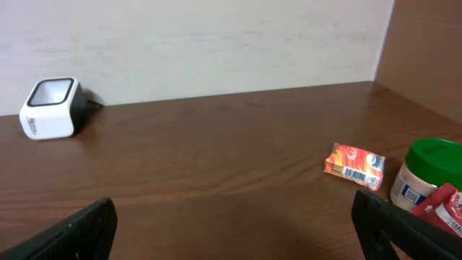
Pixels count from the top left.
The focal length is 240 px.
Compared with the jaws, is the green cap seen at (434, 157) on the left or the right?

right

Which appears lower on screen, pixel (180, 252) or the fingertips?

pixel (180, 252)

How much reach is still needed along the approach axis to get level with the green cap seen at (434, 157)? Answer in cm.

14.8 cm

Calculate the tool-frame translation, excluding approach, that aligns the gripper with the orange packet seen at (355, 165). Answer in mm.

right by 179 mm and down by 114 mm

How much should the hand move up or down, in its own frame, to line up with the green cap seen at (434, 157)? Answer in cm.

down by 6.3 cm

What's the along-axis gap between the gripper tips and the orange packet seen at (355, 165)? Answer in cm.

21.1 cm

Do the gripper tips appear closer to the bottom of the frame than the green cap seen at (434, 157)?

yes

